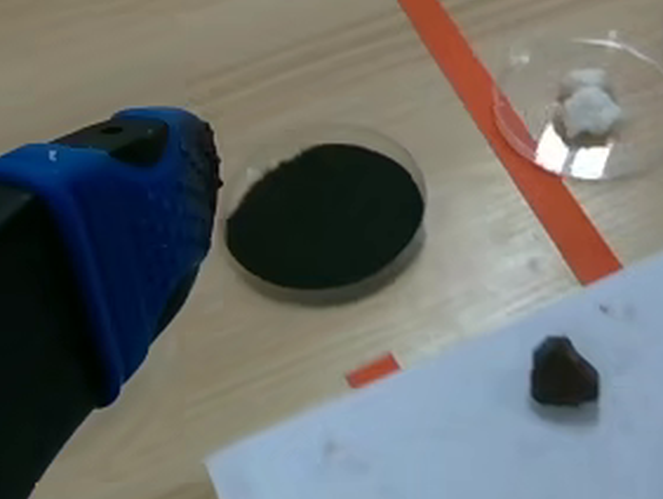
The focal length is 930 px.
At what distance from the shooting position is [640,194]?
0.39 metres

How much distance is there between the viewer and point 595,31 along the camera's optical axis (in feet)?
1.48

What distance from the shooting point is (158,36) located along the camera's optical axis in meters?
0.48

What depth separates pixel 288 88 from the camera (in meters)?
0.45

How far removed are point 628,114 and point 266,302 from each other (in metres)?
0.19

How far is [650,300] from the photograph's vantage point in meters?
0.36

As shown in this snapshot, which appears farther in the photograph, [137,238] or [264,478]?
[264,478]

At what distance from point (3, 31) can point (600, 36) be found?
304mm

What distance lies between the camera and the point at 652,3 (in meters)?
0.46

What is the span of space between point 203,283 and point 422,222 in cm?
9.2

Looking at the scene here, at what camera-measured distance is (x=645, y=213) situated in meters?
0.39

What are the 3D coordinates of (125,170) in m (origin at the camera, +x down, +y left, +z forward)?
(-0.008, 0.020, 0.095)

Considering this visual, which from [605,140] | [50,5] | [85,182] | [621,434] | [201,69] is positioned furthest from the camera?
[50,5]

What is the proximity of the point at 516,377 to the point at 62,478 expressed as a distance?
166mm

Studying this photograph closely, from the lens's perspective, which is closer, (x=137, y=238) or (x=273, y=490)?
(x=137, y=238)

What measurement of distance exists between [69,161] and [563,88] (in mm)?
368

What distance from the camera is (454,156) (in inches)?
16.39

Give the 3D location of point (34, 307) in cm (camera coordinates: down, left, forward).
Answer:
(0.5, 2.6, 8.8)

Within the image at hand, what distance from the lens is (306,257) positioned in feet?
1.28

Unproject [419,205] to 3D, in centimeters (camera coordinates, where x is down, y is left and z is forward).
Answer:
(-1.9, -3.8, 39.6)

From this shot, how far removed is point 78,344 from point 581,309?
296mm

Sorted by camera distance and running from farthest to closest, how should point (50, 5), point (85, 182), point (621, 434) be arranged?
point (50, 5), point (621, 434), point (85, 182)
